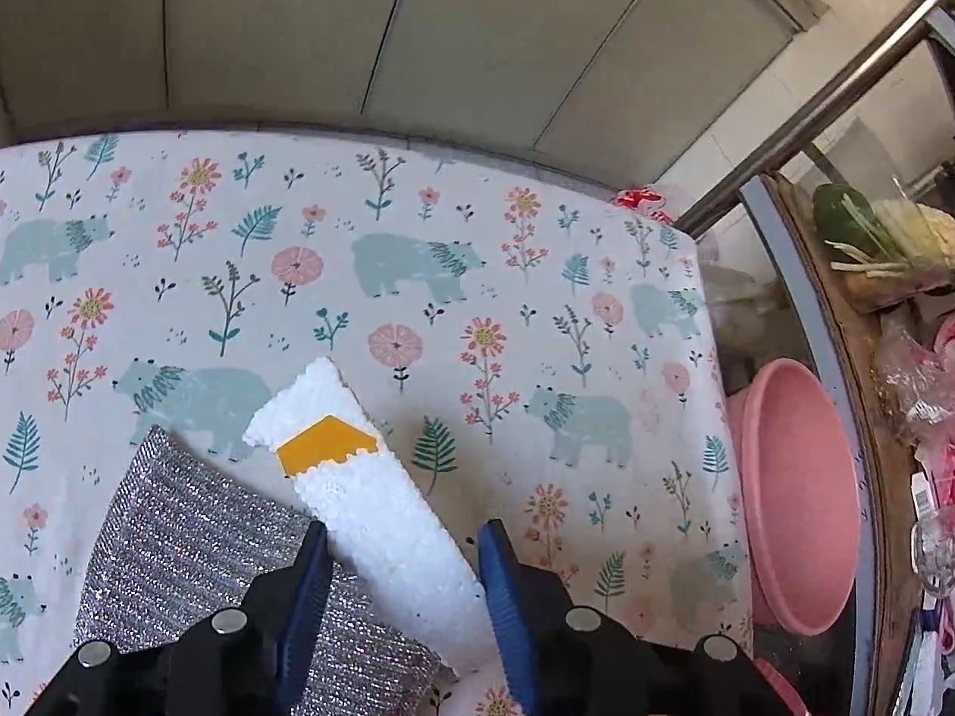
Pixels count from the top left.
in the photo, does the floral cloth at x=80, y=293 have to go down or up to get to the scourer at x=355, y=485?
Answer:
down
The floral cloth at x=80, y=293 stays where it is. Does the scourer need to be moved left or right to reach it?
Answer:
left
With the gripper camera view in mind, would the scourer be wider than 10 mm? Write 1 for yes and 0 for no.
Answer:
1
